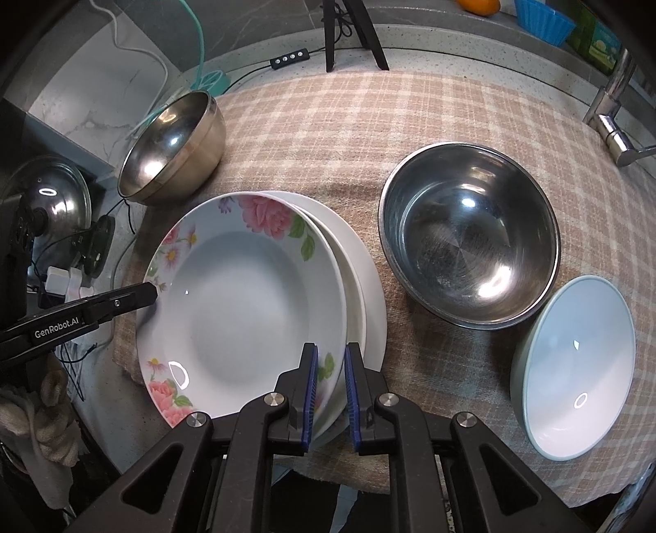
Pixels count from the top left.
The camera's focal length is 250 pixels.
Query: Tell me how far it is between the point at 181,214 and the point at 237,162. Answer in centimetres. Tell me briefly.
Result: The real-world distance between the point at 181,214 and the point at 237,162 is approximately 8.8 centimetres.
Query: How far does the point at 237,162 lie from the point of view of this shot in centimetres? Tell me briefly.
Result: The point at 237,162 appears at a camera distance of 23.6 centimetres.
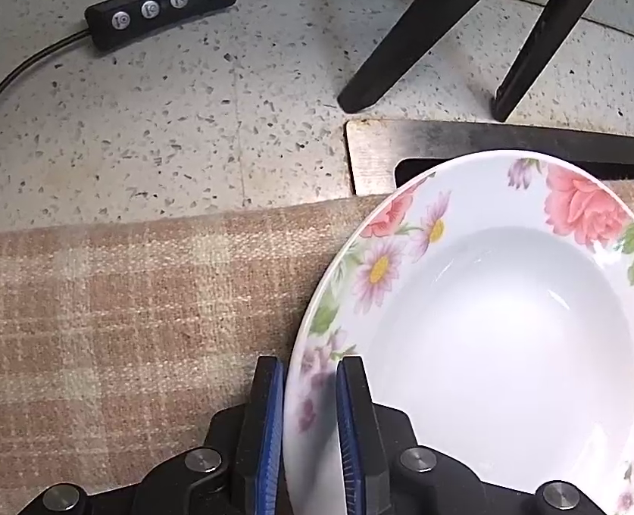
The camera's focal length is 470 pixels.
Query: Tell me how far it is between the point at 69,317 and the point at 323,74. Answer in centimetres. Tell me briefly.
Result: The real-world distance between the point at 69,317 and the point at 323,74 is approximately 15.2 centimetres.
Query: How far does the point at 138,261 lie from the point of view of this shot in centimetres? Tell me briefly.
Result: The point at 138,261 appears at a camera distance of 14.5 centimetres.
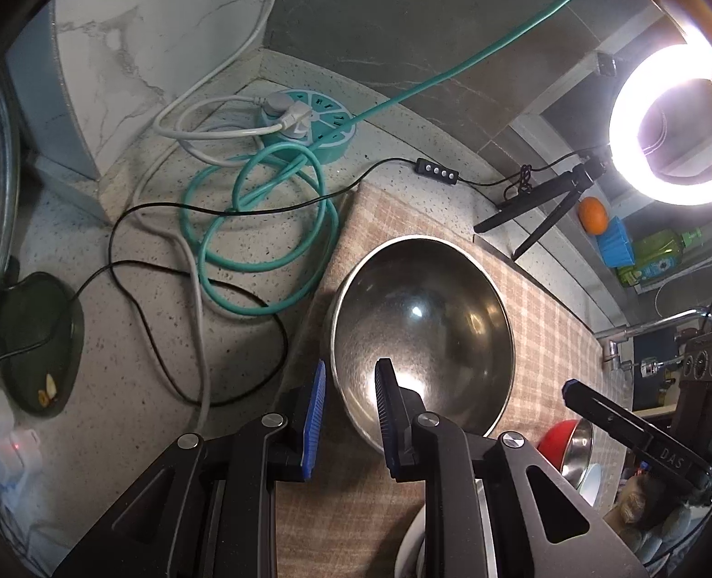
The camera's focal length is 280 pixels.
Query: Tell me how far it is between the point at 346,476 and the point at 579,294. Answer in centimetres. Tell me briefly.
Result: The real-world distance between the point at 346,476 and the point at 579,294 is approximately 61.4 centimetres.
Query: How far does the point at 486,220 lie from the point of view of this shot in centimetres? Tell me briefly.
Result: The point at 486,220 appears at a camera distance of 35.5 centimetres.
